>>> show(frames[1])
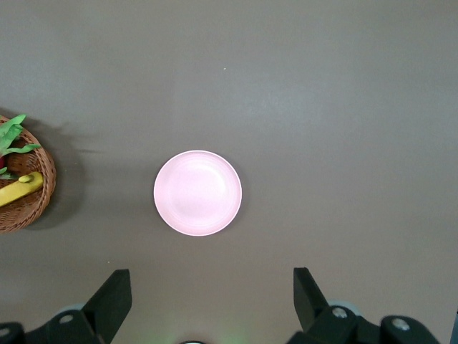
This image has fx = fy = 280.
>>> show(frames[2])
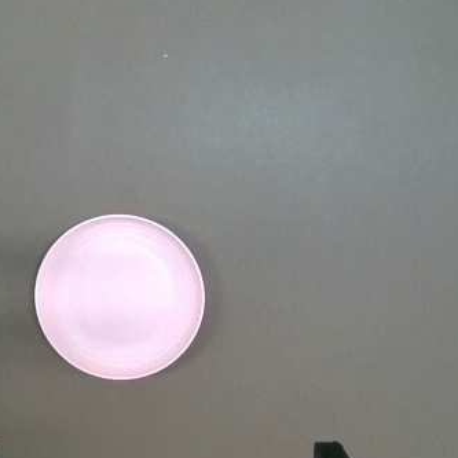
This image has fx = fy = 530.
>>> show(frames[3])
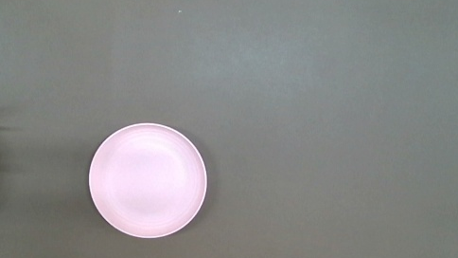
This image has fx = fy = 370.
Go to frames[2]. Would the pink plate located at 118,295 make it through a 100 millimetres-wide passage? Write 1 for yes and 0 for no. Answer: 0
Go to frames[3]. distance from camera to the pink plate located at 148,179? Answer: Maybe 634 millimetres.
